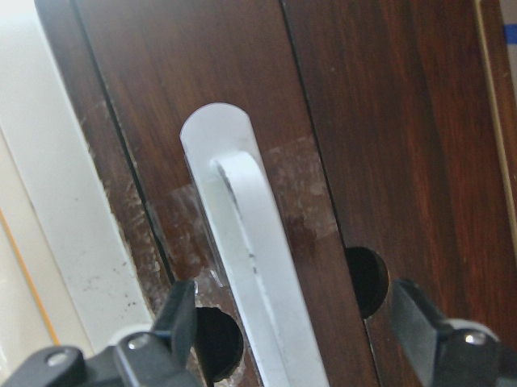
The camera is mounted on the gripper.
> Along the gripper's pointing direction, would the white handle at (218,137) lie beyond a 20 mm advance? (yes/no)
No.
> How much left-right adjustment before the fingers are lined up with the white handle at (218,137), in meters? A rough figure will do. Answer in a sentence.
The horizontal offset in the image from the tool tip to the white handle at (218,137) is 0.03 m left.
